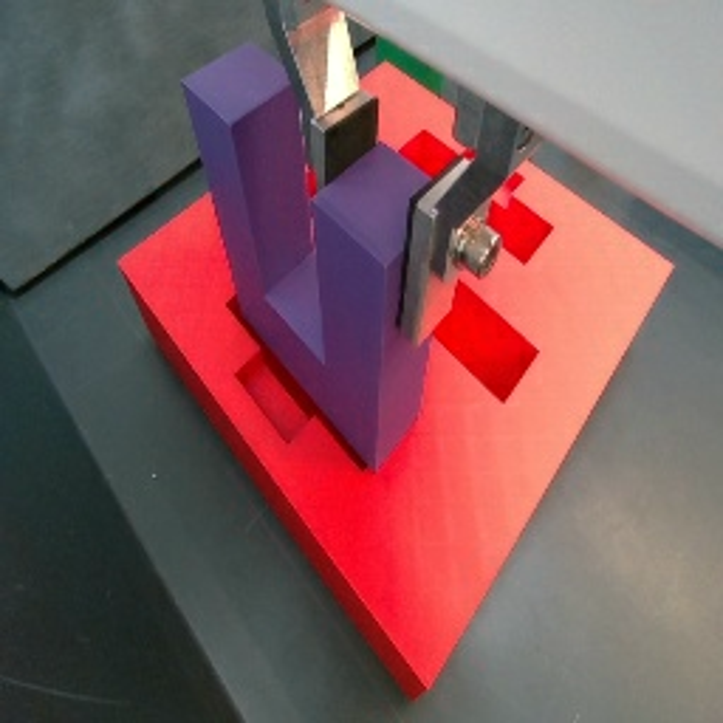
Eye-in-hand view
Checking: how far is the point at (105, 484) from my camera right now?
Answer: 24.7 cm
Depth estimate for the point at (77, 642), please.
Answer: 15.5 cm
Of the two, the point at (354, 128) and the point at (80, 331), which is closest to the camera?
Answer: the point at (354, 128)
What depth does the camera see the point at (543, 244) at?
Answer: 26.2 cm
Let me check the distance from the point at (88, 563) to the point at (77, 642).
Answer: 3.9 cm
What's the spatial distance between the point at (682, 484) and the point at (543, 244)?
Answer: 13.2 cm
Need to know if the point at (682, 484) is further from the camera than the point at (88, 563).
Answer: yes
Judging from the image, how far is the point at (105, 484) from the point at (354, 128)?
Answer: 20.7 cm
